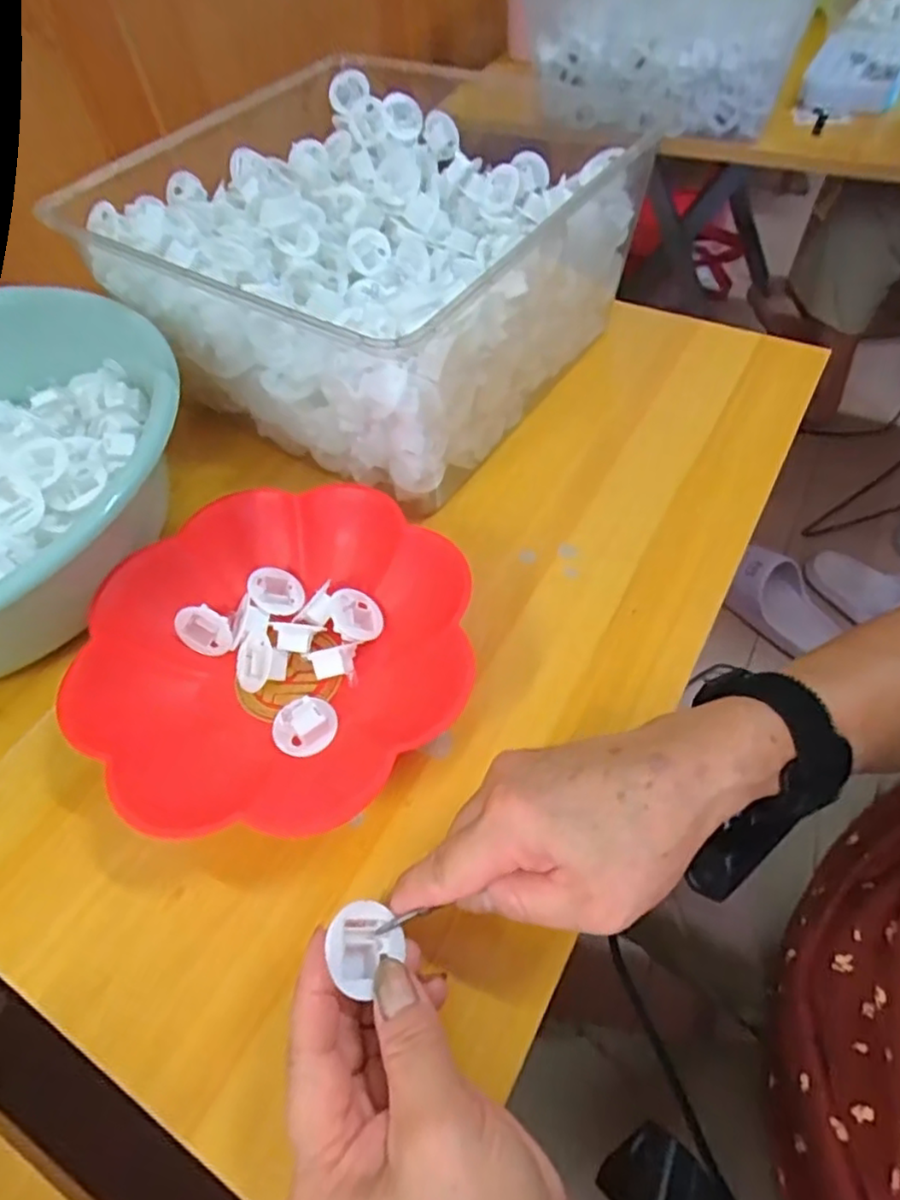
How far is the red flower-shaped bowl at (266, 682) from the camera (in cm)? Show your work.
Opposite edges: (65, 674), (476, 674)
Actual span ≈ 21.8 cm
Span in pixels = 476 − 65 = 411 px
Focal length ≈ 660 px
Depth = focal length × actual span ÷ span in pixels = 660 × 21.8 ÷ 411 = 35.0 cm
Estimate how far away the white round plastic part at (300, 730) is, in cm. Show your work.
Opposite edges: (272, 726), (338, 726)
Actual span ≈ 3.4 cm
Span in pixels = 338 − 272 = 66 px
Depth = focal length × actual span ÷ span in pixels = 660 × 3.4 ÷ 66 = 34.0 cm
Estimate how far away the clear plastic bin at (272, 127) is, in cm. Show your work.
Opposite edges: (39, 200), (473, 473)
Actual span ≈ 36.9 cm
Span in pixels = √((473 − 39)² + (473 − 200)²) = 513 px
Depth = focal length × actual span ÷ span in pixels = 660 × 36.9 ÷ 513 = 47.5 cm
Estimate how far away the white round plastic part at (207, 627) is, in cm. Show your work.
Opposite edges: (174, 631), (232, 631)
Actual span ≈ 3.2 cm
Span in pixels = 232 − 174 = 58 px
Depth = focal length × actual span ÷ span in pixels = 660 × 3.2 ÷ 58 = 36.4 cm
